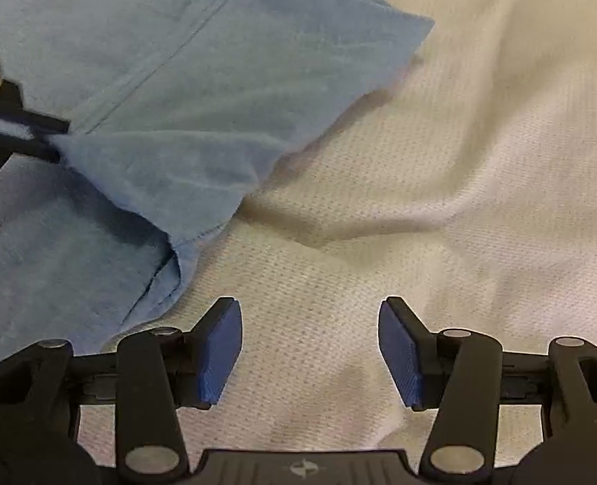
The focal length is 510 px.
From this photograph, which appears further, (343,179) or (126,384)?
(343,179)

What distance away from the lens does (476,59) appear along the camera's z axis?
24.3 cm

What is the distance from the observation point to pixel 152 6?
22.4cm

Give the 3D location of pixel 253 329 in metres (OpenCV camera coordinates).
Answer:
(-0.015, 0.029, 0.167)

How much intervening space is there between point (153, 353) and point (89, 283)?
0.280 feet

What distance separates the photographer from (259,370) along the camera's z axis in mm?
161

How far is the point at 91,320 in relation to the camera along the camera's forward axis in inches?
6.08

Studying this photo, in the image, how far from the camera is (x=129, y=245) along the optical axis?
0.171 meters

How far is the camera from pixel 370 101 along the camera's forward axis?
216mm

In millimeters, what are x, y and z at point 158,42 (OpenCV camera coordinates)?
(-64, -89, 212)

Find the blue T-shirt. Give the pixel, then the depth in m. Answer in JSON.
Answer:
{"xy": [187, 3], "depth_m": 0.225}

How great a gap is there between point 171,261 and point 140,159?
0.042 m

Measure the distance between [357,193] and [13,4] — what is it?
20.6 centimetres

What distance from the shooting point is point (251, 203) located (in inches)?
7.34

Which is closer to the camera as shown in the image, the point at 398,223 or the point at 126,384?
the point at 126,384

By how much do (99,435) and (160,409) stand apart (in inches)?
3.47

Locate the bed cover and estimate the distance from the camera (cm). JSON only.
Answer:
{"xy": [518, 71], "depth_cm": 23.3}

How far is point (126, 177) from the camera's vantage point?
7.00 inches

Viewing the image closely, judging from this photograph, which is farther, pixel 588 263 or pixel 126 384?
pixel 588 263
